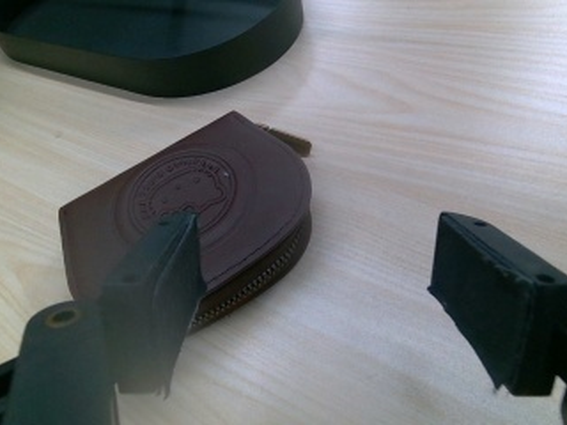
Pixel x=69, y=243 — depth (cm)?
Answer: About 16.2cm.
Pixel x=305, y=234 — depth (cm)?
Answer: About 16.7cm.
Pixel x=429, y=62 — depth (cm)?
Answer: About 23.0cm.
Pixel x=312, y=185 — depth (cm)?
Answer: About 19.3cm.
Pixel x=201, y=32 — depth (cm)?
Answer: About 28.9cm.
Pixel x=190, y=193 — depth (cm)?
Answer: About 16.7cm.
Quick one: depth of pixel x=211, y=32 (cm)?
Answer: About 28.6cm.
